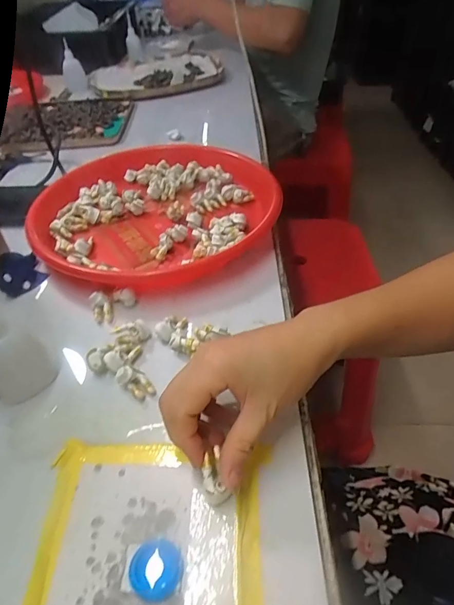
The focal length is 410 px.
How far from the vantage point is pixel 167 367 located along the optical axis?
0.35 m

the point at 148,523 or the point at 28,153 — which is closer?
the point at 148,523

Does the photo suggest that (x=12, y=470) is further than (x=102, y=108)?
No

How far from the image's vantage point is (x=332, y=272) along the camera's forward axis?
842mm

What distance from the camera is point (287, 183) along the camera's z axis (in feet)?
4.42

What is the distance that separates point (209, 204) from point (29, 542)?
0.39 meters

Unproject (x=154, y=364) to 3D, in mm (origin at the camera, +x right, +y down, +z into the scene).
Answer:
(-63, 54, 352)

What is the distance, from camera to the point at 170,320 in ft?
1.19

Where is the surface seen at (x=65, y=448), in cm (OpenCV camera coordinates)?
(-11.7, 10.6, 29.5)

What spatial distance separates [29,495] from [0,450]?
4.6cm

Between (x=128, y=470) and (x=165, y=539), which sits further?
(x=128, y=470)

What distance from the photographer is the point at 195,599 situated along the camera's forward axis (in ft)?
0.74

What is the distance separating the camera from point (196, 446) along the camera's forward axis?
0.837 ft

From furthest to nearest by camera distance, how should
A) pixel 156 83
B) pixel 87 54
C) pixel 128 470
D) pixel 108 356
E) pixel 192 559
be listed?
1. pixel 87 54
2. pixel 156 83
3. pixel 108 356
4. pixel 128 470
5. pixel 192 559

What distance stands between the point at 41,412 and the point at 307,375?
0.709 feet

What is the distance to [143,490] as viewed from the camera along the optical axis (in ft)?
0.88

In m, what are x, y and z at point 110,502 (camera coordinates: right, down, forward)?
(-0.076, 0.130, 0.263)

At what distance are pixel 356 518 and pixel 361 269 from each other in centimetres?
53.6

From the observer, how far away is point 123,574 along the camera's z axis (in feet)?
0.77

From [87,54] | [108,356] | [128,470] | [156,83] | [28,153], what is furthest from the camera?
[87,54]

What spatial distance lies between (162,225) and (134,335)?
0.19m

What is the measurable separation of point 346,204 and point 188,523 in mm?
1365

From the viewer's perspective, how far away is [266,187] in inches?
19.80
